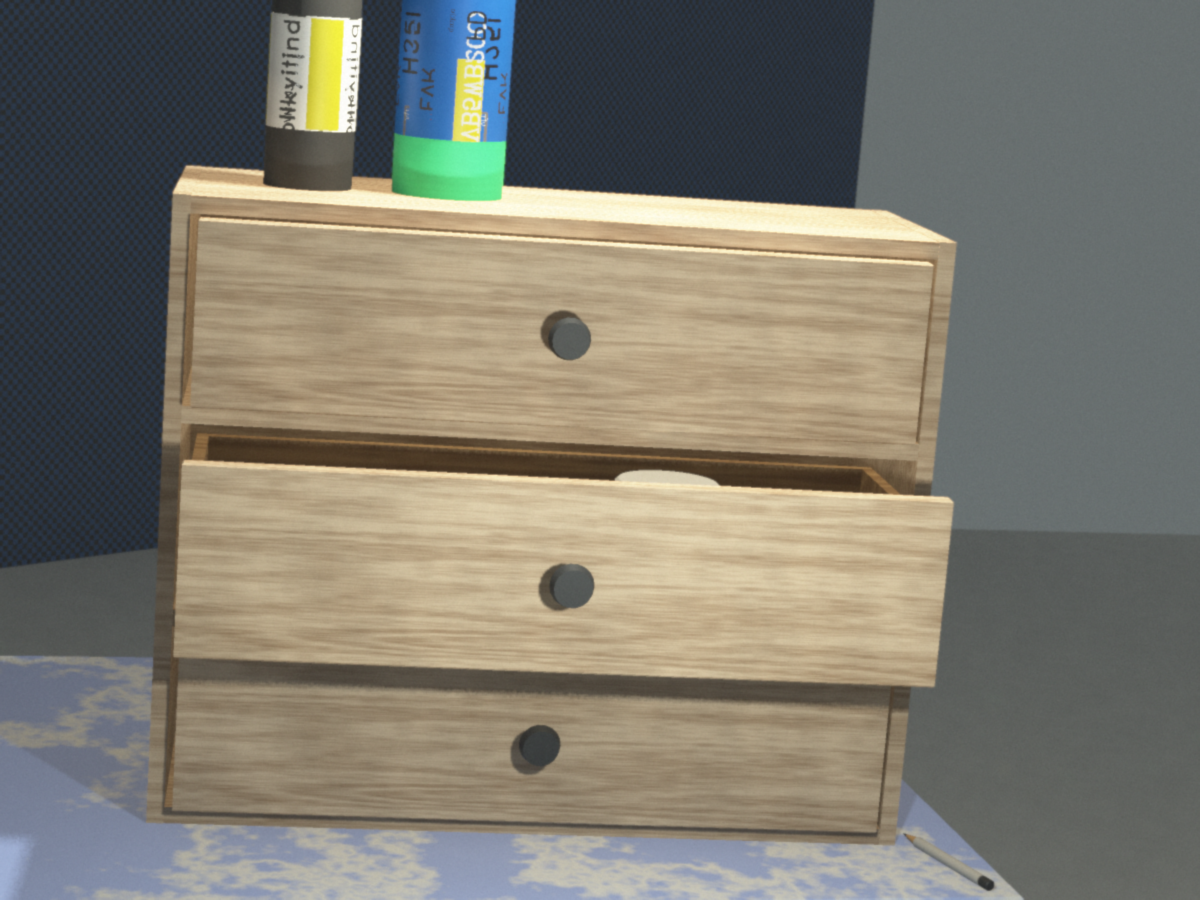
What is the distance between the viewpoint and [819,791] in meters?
1.698

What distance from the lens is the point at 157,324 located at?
566.7 centimetres

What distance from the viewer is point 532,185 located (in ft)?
21.006

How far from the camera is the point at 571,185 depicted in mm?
6500

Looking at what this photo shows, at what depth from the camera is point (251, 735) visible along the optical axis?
5.389 feet

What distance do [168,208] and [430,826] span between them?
4117 mm

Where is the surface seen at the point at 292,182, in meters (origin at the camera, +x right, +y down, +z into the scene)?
(-0.206, -0.179, 1.666)

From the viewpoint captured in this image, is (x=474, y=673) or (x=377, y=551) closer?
(x=377, y=551)

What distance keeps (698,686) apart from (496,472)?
20.7 centimetres

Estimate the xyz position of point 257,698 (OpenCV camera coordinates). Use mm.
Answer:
(-225, 163, 1638)

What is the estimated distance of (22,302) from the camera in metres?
5.408

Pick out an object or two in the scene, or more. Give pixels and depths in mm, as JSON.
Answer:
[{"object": "pen", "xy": [951, 862], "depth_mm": 1683}]

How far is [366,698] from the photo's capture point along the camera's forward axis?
164.7 centimetres

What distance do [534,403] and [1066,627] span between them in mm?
4246

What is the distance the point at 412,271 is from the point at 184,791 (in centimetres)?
37.7

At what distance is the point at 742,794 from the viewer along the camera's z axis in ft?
5.551

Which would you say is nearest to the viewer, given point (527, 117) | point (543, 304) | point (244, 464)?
point (244, 464)

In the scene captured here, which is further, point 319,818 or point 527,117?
point 527,117
